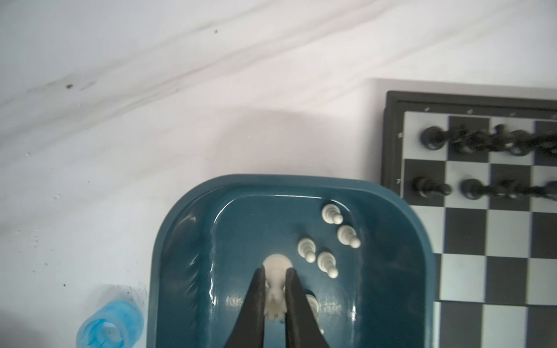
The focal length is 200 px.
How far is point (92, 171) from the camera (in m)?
0.18
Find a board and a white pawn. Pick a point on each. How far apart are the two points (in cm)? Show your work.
Board: pixel (492, 237), depth ≈ 16.0 cm
White pawn: pixel (325, 259), depth ≈ 16.8 cm
Gap in the image plane ≈ 13.6 cm
Depth gap = 16.8 - 16.0 = 0.8 cm
Distance = √(gap in the image plane² + depth gap²) = √(13.6² + 0.8²) = 13.6 cm
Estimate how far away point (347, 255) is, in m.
0.17
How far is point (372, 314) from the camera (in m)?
0.16
